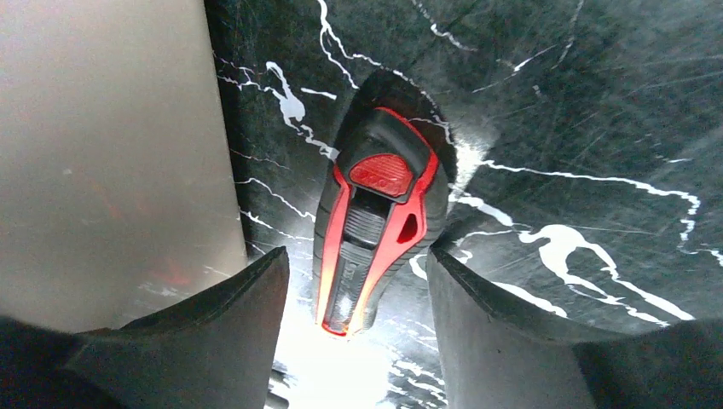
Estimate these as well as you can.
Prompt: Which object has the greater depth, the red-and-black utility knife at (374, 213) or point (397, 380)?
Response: point (397, 380)

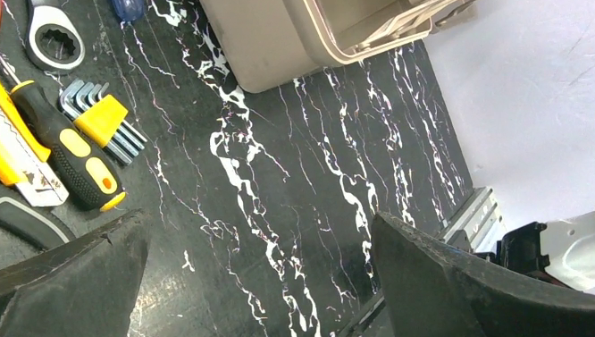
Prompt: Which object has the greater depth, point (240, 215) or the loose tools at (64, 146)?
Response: point (240, 215)

